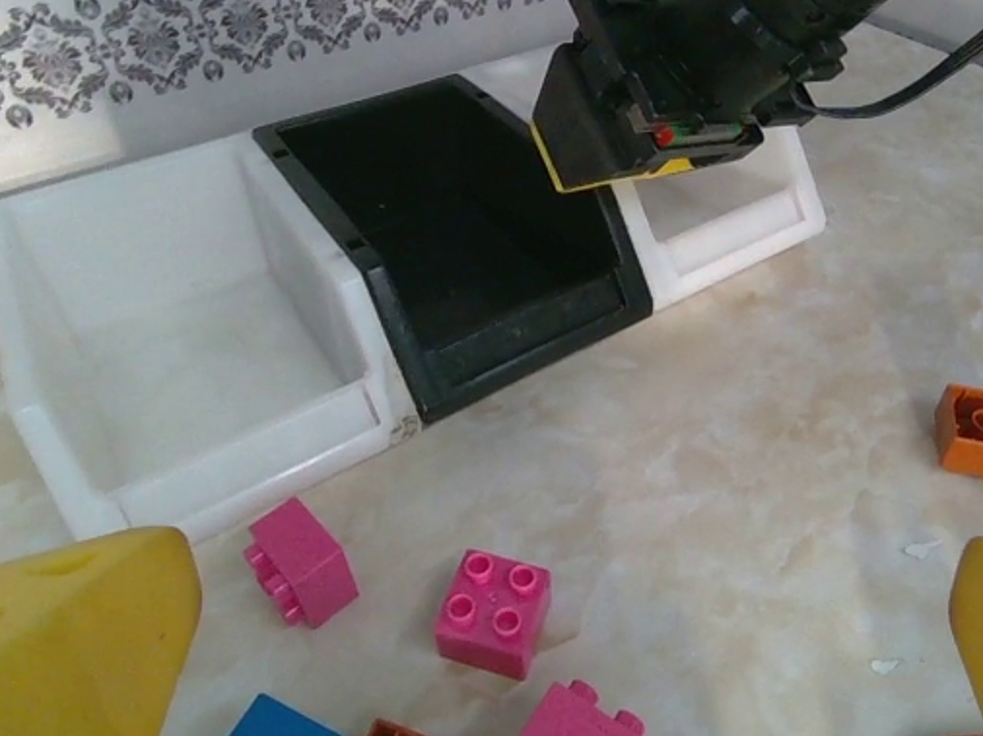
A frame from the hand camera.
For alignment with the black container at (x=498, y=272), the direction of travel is left.
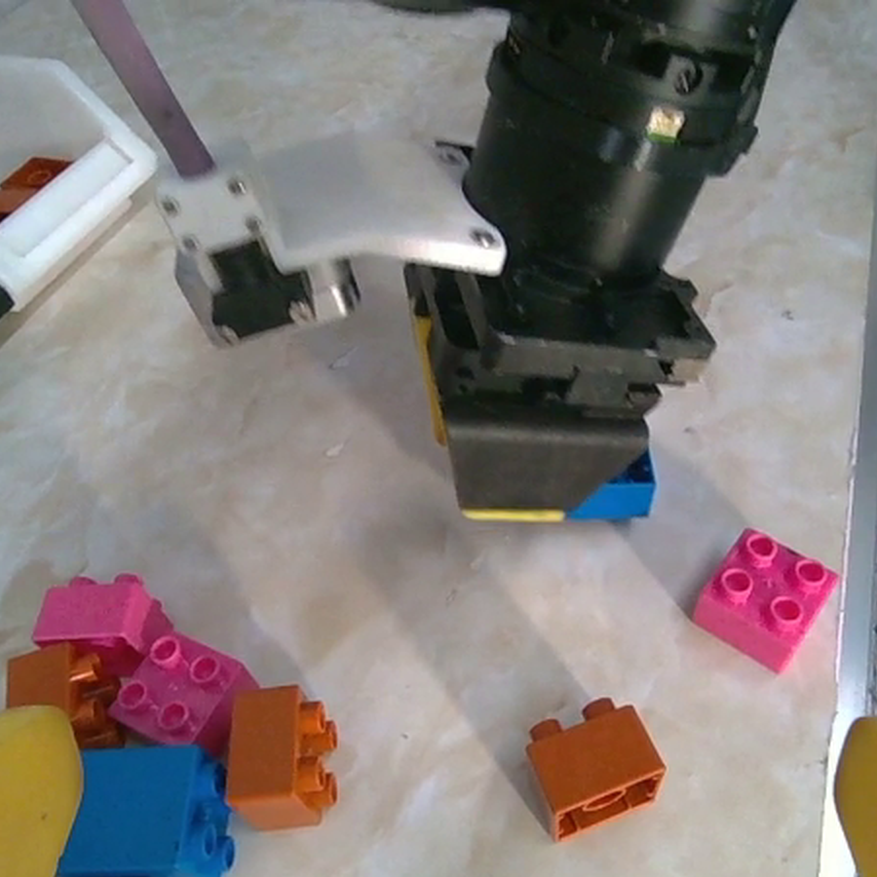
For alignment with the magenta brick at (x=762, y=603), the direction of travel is right.
